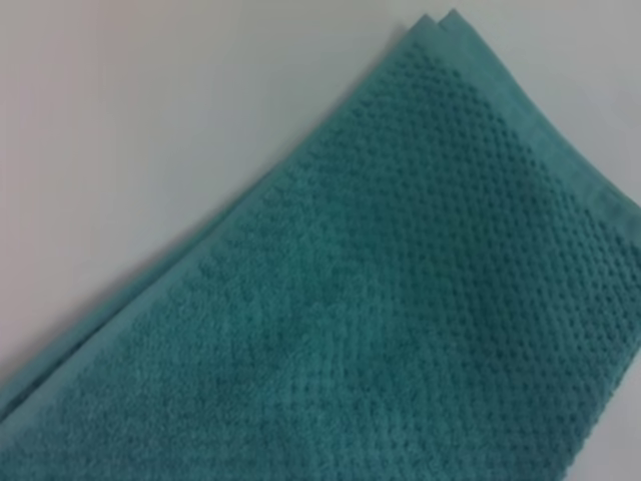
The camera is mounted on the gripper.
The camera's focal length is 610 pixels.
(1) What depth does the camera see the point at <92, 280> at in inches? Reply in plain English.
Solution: From the lens, the point at <92, 280> is about 7 inches away.
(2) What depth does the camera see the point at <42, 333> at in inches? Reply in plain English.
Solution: From the lens, the point at <42, 333> is about 7 inches away.
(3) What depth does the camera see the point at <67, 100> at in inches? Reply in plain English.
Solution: From the lens, the point at <67, 100> is about 7 inches away.
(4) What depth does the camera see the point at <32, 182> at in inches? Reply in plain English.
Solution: From the lens, the point at <32, 182> is about 7 inches away.
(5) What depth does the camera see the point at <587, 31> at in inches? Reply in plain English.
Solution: From the lens, the point at <587, 31> is about 10 inches away.
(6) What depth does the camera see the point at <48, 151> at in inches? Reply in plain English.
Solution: From the lens, the point at <48, 151> is about 7 inches away.
